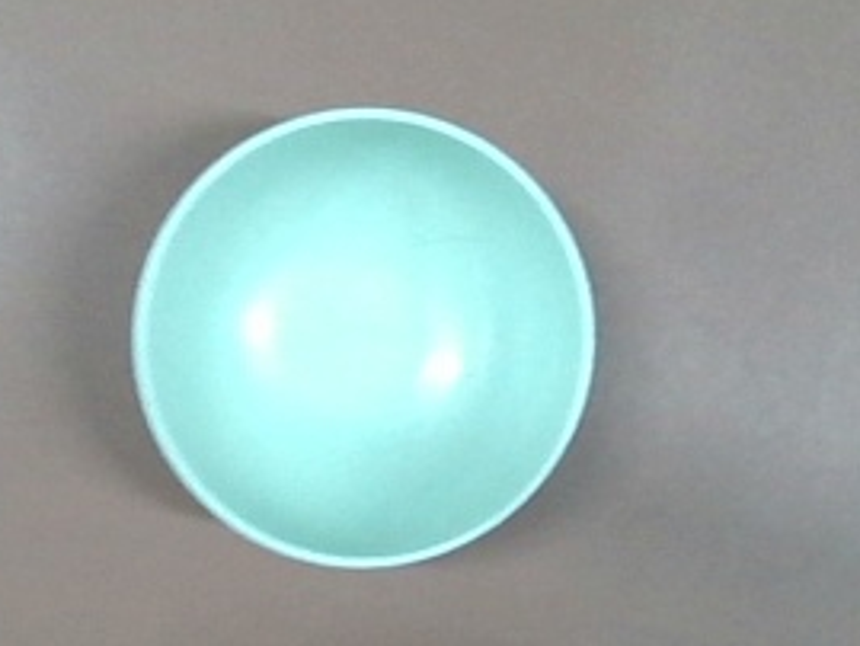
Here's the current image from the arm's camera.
Prompt: How much is the width of the green bowl near (362, 324), in centimetres? Return JSON.
Response: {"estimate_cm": 13.6}

Prompt: What depth would a depth sensor at the camera report for the green bowl near (362, 324), in centimetres? Return JSON.
Response: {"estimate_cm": 40.7}

